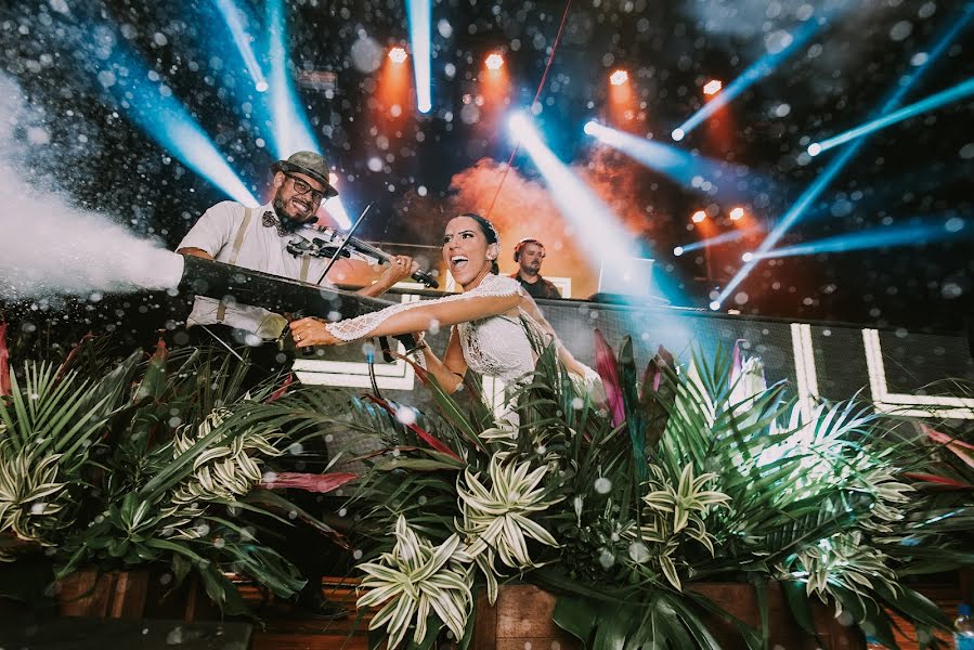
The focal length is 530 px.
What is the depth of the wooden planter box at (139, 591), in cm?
73.8
